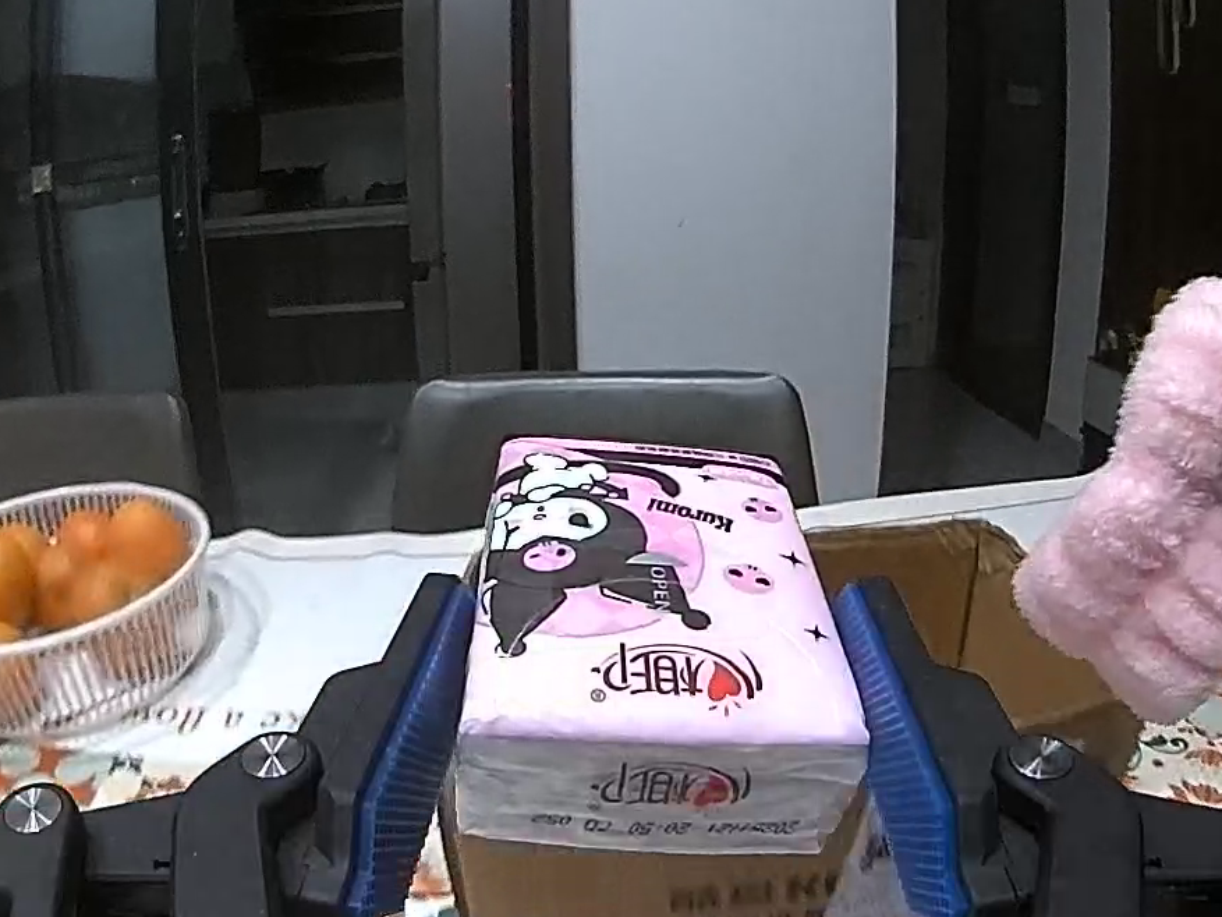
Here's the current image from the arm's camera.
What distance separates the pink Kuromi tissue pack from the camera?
9.9cm
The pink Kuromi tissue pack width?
4.9cm
